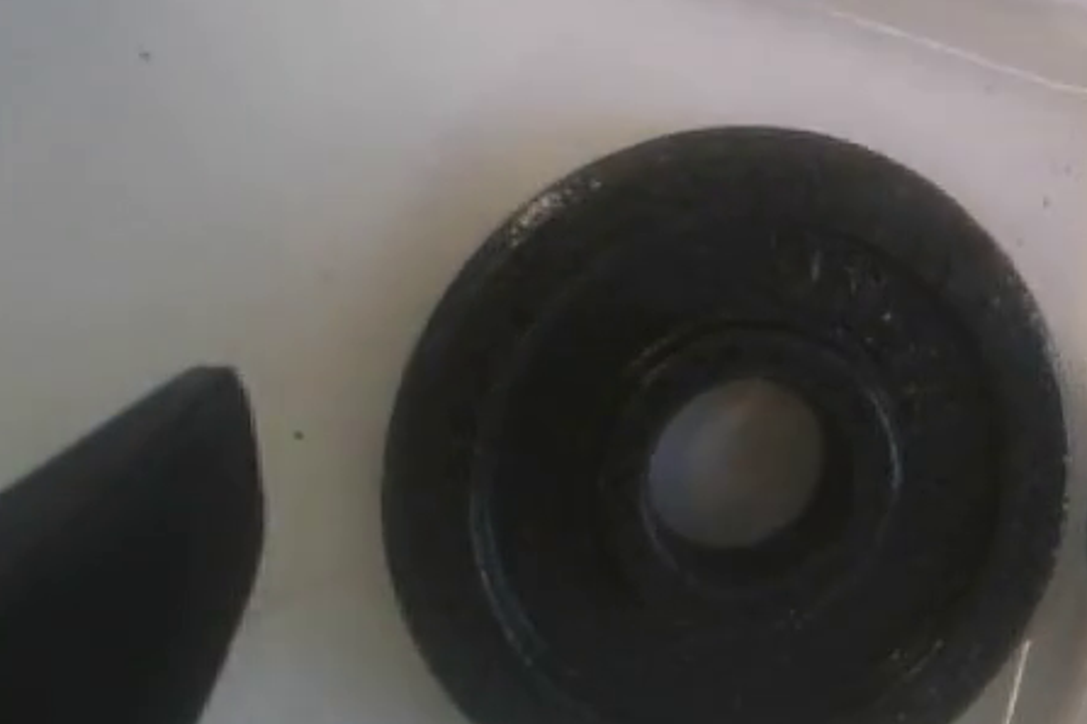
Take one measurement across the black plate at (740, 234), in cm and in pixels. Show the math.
True span ≈ 9.2 cm
Edge pixels: (383, 474), (1063, 474)
Span in pixels = 1063 − 383 = 680 px
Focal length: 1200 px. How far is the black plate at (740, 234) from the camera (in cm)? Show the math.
Depth = focal length × true span ÷ span in pixels = 1200 × 9.2 ÷ 680 = 16.2 cm
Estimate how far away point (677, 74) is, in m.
0.170
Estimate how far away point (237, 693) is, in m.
0.163
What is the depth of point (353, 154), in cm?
16.3
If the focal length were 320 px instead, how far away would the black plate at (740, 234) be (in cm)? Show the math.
Depth = focal length × true span ÷ span in pixels = 320 × 9.2 ÷ 680 = 4.3 cm
